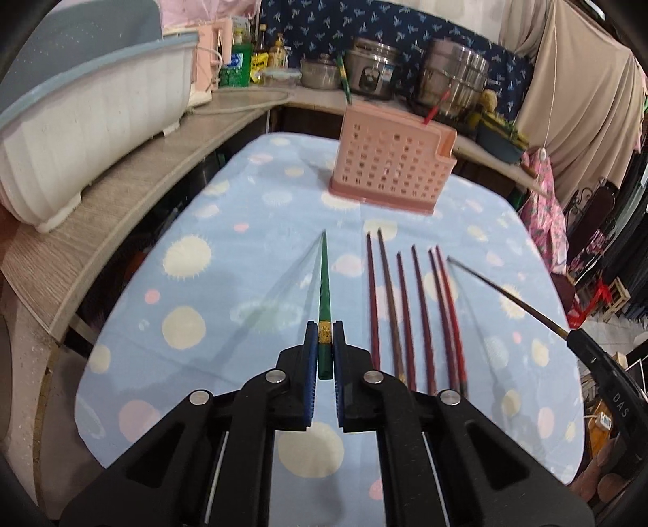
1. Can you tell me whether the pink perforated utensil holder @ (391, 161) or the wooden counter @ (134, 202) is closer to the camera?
It's the wooden counter.
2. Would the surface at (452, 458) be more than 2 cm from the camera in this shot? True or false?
true
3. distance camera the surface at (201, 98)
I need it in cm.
The depth is 45.1 cm.
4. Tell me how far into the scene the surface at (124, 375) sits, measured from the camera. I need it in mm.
Roughly 161 mm.
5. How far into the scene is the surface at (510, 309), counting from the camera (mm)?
Around 287 mm.
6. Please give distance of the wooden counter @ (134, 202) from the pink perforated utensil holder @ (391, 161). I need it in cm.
It comes to 34.5 cm.
